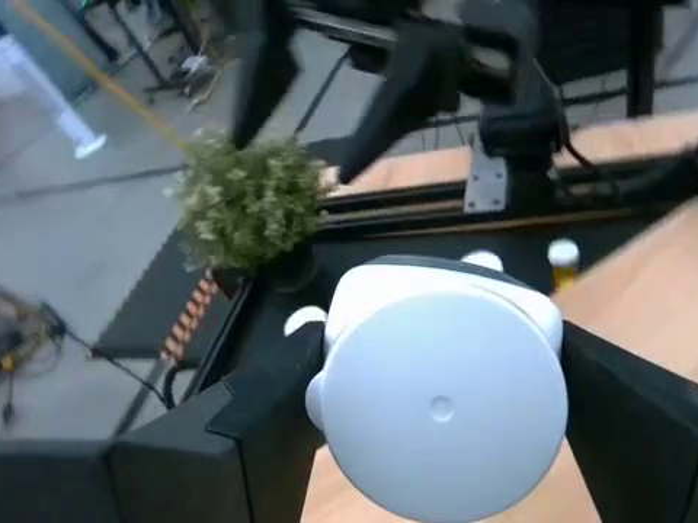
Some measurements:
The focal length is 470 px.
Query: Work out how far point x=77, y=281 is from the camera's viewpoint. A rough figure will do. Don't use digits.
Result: Two hundred fifty-eight centimetres.
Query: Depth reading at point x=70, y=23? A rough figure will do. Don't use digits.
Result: Four hundred twenty-eight centimetres.
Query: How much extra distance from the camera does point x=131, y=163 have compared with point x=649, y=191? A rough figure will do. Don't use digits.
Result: Three hundred two centimetres.
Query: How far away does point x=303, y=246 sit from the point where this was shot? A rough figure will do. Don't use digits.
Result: Sixty centimetres.
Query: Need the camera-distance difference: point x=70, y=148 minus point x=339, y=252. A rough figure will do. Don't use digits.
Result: Three hundred fifty-six centimetres.
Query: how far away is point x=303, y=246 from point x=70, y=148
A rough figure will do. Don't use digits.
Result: Four hundred thirty-eight centimetres.
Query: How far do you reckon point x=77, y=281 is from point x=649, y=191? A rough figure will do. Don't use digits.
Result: Two hundred seventy-three centimetres.
